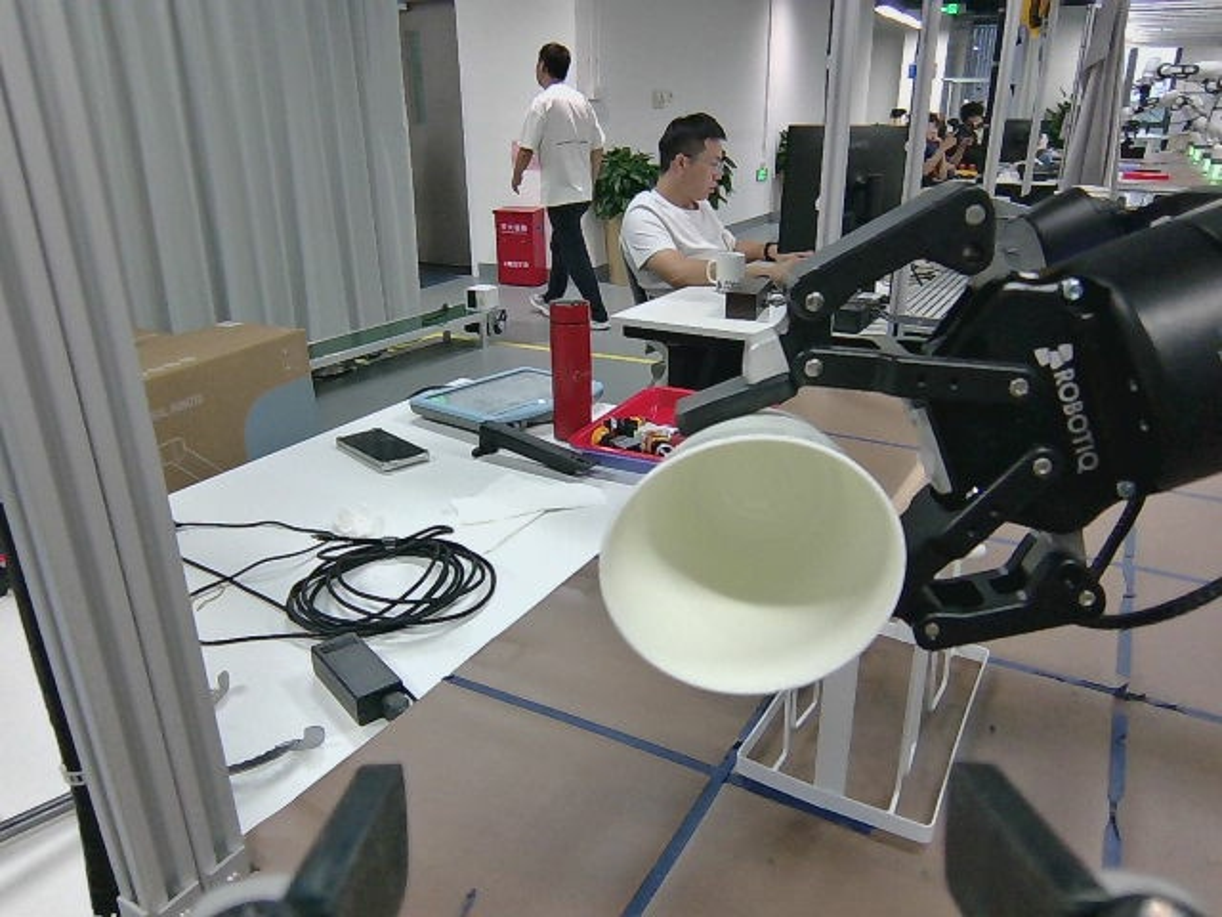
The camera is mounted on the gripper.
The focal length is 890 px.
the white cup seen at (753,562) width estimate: 0.078 m
